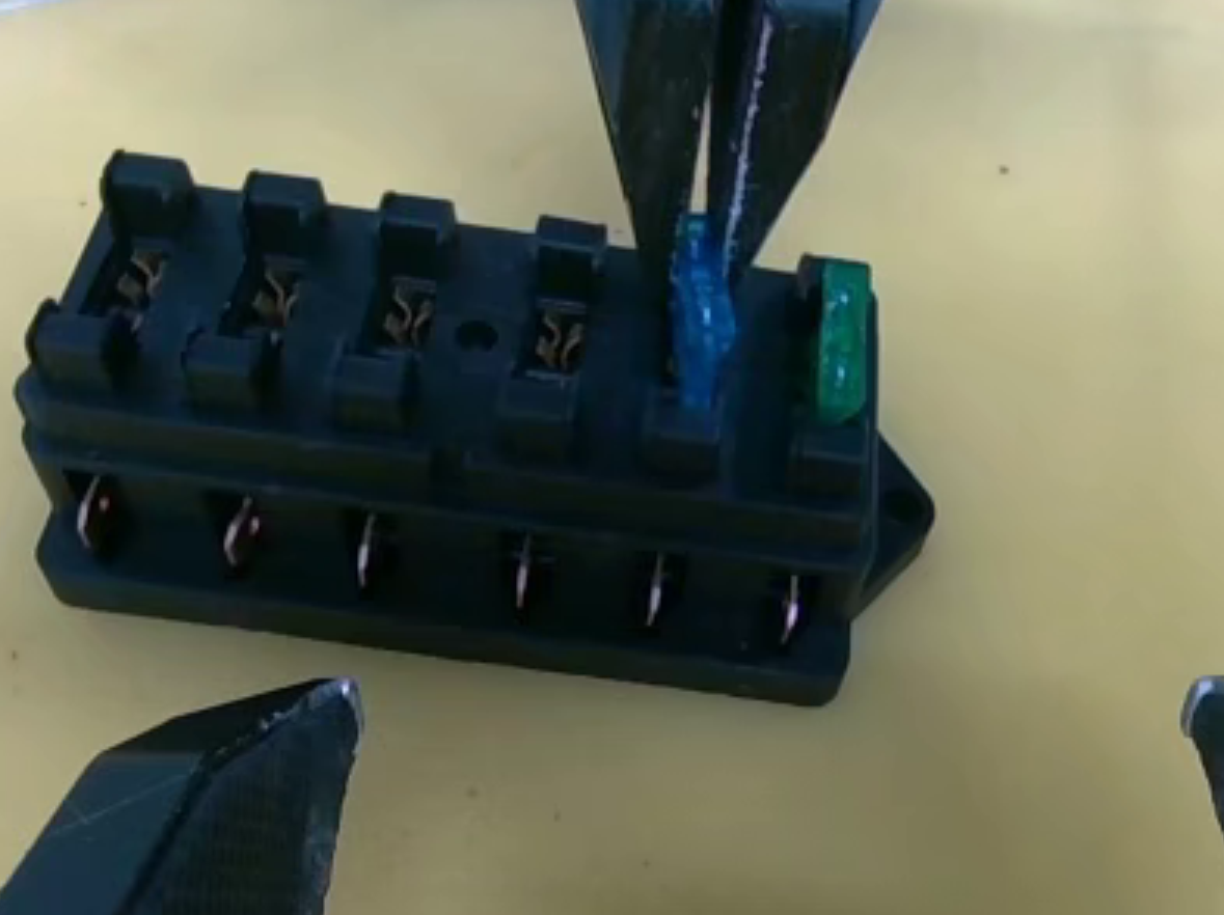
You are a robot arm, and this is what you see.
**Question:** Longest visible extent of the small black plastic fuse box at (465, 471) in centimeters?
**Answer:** 9.9 cm.

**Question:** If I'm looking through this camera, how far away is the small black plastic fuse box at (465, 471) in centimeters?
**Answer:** 12.3 cm.

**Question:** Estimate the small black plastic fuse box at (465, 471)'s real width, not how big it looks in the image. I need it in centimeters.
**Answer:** 4.7 cm.

